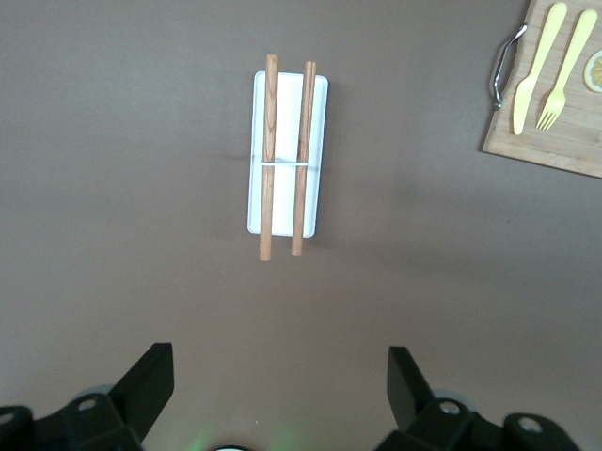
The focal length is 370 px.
1. Depth of point column 286, row 53 from the viewer (cm)?
About 51.8 cm.
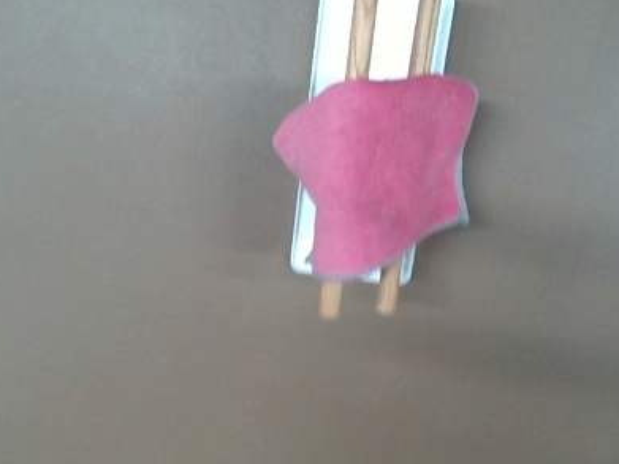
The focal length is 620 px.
2. Depth of point column 174, row 417 from the viewer (cm)?
About 57.6 cm.
